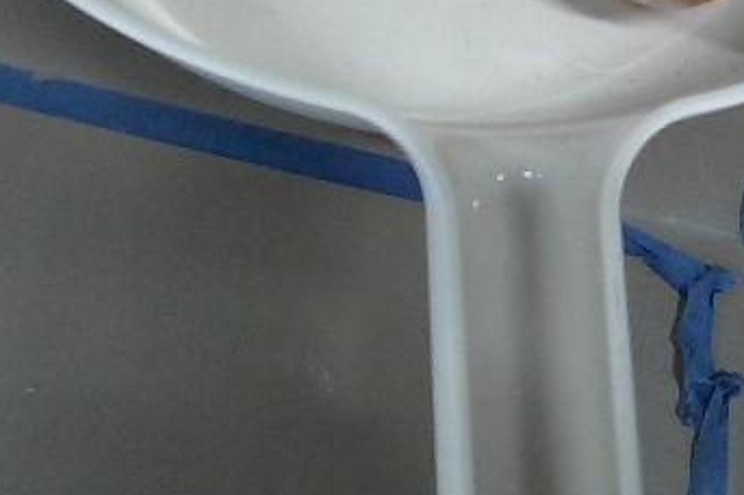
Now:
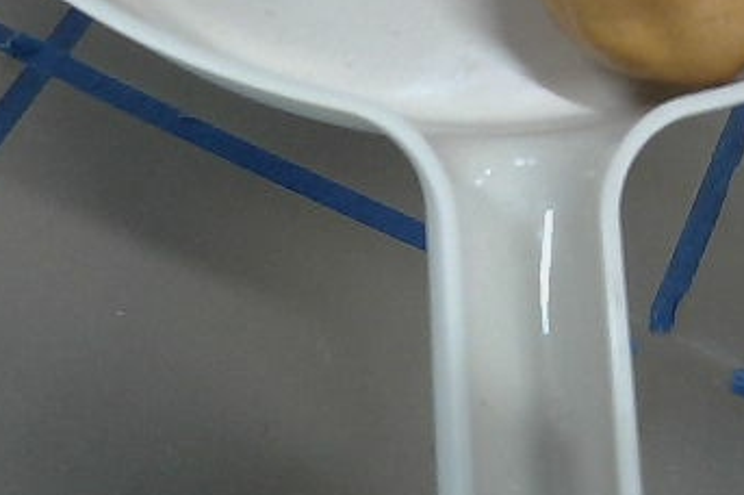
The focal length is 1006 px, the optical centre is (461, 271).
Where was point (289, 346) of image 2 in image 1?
[274, 380]
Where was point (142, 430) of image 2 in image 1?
out of view
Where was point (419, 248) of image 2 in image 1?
[416, 199]
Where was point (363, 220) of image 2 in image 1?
[330, 176]
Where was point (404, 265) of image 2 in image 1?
[402, 229]
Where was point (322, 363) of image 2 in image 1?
[324, 393]
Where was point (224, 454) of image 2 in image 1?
out of view
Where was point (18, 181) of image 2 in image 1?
out of view
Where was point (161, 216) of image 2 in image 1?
[50, 234]
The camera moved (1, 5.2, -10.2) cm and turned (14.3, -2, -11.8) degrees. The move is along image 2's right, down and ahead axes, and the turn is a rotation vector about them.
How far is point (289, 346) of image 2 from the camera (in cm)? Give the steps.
In image 1: (274, 380)
Lens distortion: small
Corrected for the turn = (274, 380) rotated by (-14.3, 2, 11.8) degrees = (255, 603)
Shift in y = 603 − 346 = 257 px
Pixels from centre = 603 − 271 = 332 px
Depth = (focal length × move down − pixels from centre × move ahead) / shift = (1006 × 5.2 − 332 × (-10.2)) / 257 = (5231.2 − (-3386.4)) / 257 = 8617.6 / 257 = 33.5 cm
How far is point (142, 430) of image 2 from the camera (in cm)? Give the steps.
In image 1: out of view, so can't triangulate
Estimated depth ≈ 31.8 cm
